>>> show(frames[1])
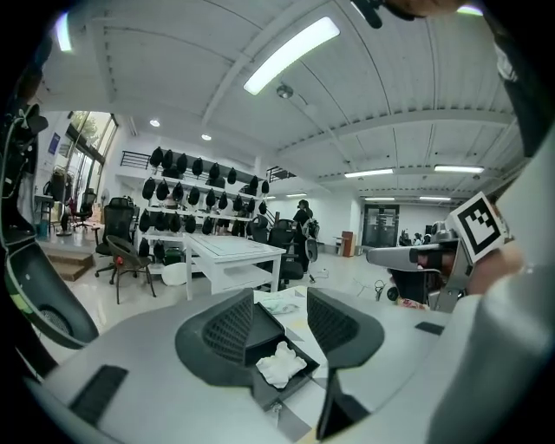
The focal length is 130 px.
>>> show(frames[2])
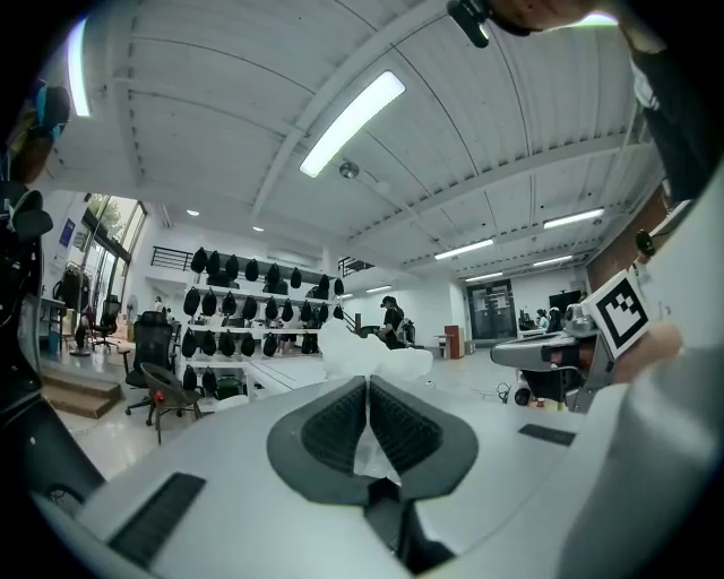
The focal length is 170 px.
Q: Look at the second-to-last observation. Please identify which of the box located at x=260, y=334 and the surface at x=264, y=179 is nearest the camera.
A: The box located at x=260, y=334.
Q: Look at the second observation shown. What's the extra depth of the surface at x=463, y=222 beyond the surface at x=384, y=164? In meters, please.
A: 1.05 m.
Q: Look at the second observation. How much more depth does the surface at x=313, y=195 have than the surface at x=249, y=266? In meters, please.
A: 0.53 m.
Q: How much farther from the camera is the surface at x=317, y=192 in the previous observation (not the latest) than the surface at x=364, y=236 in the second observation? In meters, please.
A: 2.01 m.
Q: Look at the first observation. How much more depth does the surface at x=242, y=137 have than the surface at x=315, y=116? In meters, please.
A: 0.81 m.
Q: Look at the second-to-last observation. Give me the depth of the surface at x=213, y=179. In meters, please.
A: 1.95 m.
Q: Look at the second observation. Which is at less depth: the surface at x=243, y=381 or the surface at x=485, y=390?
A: The surface at x=243, y=381.
